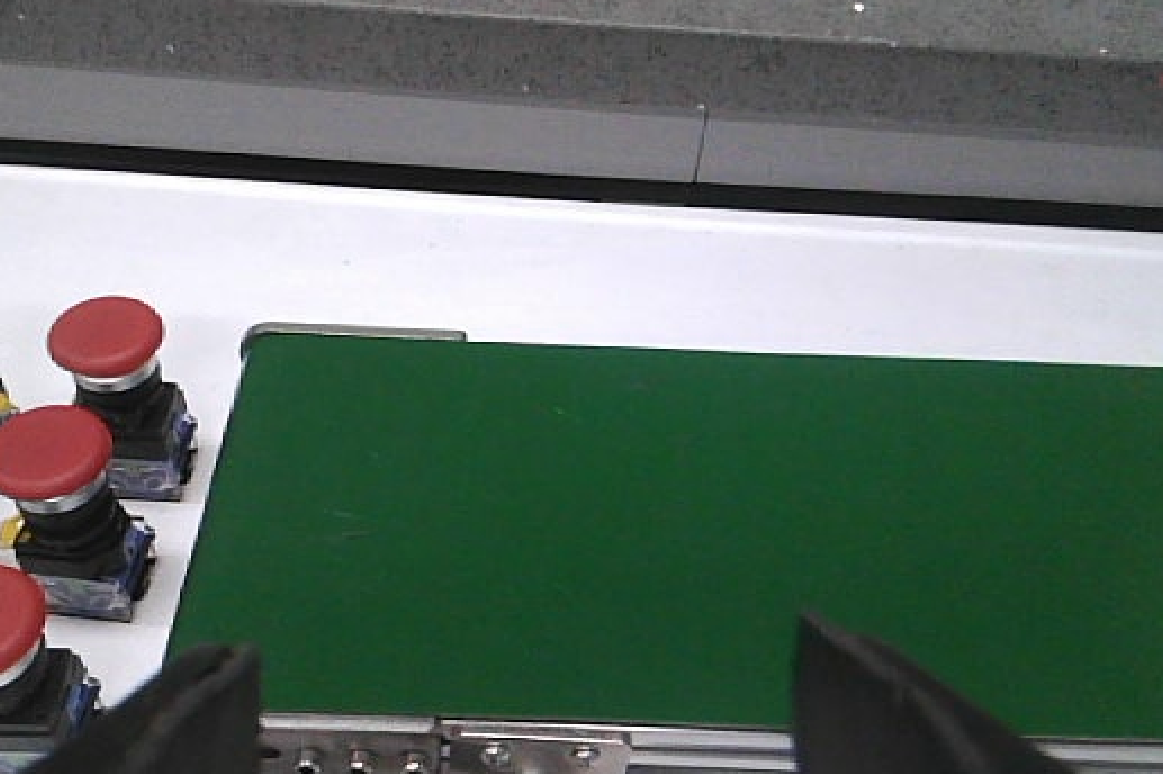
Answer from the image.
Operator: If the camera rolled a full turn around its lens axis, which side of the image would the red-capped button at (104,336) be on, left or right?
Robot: left
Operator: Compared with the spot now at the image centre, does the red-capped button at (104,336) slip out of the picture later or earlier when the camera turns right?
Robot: earlier
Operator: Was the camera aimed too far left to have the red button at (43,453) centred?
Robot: no
